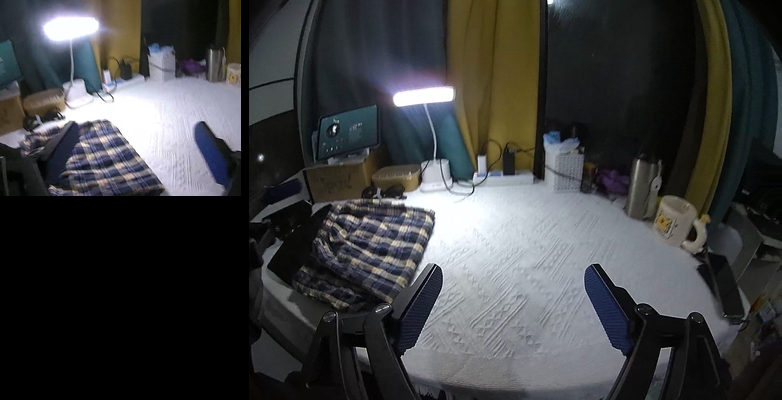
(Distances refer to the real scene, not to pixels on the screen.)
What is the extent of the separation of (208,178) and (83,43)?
20.47 inches

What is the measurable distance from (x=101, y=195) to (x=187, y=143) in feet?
0.773

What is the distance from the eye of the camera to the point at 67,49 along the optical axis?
0.494 metres

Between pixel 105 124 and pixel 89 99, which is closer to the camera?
pixel 105 124

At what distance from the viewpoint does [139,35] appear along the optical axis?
0.600m

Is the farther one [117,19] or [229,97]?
[117,19]

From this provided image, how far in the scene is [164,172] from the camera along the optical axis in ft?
0.898

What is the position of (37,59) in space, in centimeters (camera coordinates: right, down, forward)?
(-31.1, -13.1, 48.7)

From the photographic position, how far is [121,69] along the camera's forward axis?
65.1 centimetres

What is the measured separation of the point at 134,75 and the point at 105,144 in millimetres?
437

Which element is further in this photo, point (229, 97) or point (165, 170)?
point (229, 97)

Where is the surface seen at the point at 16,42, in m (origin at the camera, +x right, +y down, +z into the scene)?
(-0.393, -0.189, 0.432)

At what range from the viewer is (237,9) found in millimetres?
568

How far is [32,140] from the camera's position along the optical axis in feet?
0.942

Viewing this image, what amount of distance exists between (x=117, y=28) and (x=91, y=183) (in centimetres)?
54.2

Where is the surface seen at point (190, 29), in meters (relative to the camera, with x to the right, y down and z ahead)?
(0.418, -0.408, 0.765)

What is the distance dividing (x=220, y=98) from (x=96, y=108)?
1.482 ft

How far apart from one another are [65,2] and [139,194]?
53.4 cm

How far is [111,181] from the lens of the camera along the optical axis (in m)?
0.236

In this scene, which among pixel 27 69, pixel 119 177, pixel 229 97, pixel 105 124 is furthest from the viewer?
pixel 27 69

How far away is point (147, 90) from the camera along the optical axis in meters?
0.610

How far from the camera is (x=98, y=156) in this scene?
30.6 cm

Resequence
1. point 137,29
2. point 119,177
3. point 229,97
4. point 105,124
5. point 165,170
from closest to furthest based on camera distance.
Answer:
1. point 119,177
2. point 165,170
3. point 105,124
4. point 229,97
5. point 137,29
